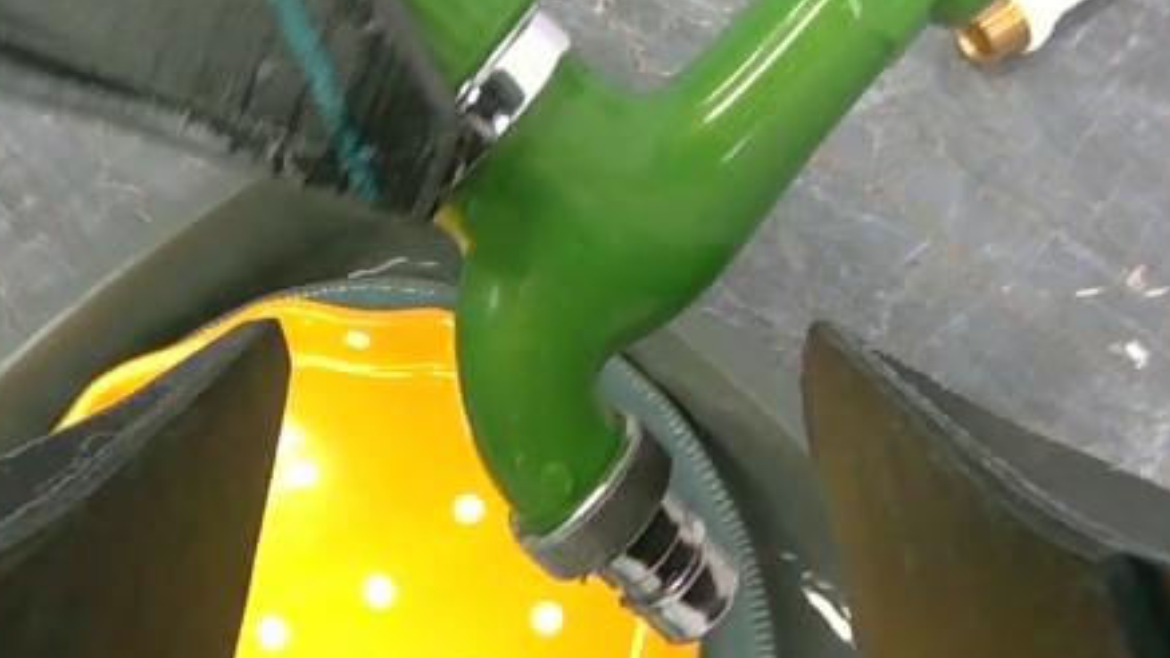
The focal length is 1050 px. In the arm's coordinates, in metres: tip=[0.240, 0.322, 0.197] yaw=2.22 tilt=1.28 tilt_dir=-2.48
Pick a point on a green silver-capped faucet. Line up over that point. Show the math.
Green silver-capped faucet: pixel (606, 201)
Spot straight below the gripper: (544, 349)
Gap right in the picture: about 0.009 m
Gap up in the picture: about 0.008 m
Picture right, in the arm's axes = (cos(yaw), sin(yaw)) = (cos(2.22), sin(2.22)) = (-0.605, 0.797)
Picture up, in the arm's axes = (-sin(yaw), cos(yaw)) = (-0.797, -0.605)
Move = gap right * picture right + gap up * picture up = 0.009 * (-0.605, 0.797) + 0.008 * (-0.797, -0.605) = (-0.012, 0.002) m
Goal = tip + move = (0.240, 0.322) + (-0.012, 0.002) = (0.228, 0.324) m
Length of the move = sqrt((-0.012)^2 + 0.002^2) = 0.012 m
Lined up before moving (within 0.02 m)? 0.012 < 0.02, so yes
